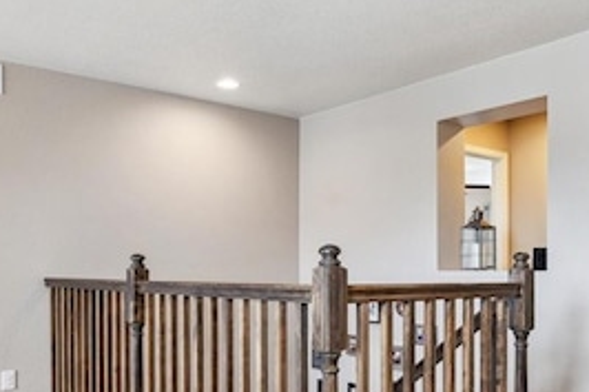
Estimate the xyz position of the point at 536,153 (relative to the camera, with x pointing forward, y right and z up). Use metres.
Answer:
(5.25, 1.95, 0.32)

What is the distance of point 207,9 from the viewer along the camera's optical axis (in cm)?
348

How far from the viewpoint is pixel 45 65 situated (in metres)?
4.46

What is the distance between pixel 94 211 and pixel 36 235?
418 millimetres

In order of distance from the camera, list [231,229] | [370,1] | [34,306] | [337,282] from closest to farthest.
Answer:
[337,282]
[370,1]
[34,306]
[231,229]

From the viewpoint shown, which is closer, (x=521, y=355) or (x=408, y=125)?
(x=521, y=355)

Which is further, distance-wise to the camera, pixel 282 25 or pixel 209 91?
pixel 209 91

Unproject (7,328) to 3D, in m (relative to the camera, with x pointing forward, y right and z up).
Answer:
(4.21, -1.81, -0.86)

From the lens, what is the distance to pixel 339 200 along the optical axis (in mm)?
5372

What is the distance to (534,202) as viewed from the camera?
17.1 feet

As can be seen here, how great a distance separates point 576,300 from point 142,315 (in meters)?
2.34

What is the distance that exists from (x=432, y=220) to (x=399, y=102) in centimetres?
92

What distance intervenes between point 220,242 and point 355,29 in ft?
7.13

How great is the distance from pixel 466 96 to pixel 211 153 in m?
2.00

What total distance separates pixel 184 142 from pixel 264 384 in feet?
10.1

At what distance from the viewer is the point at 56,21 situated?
145 inches

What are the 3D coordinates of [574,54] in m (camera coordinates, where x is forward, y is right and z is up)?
(3.71, 1.57, 0.77)

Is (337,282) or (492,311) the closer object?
(337,282)

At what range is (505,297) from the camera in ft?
8.49

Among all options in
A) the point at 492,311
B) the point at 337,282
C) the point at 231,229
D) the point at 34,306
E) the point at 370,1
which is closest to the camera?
the point at 337,282

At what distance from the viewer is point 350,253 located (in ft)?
17.0

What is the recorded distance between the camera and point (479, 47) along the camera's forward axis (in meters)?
3.96

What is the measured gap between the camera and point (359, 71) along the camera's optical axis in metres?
4.49
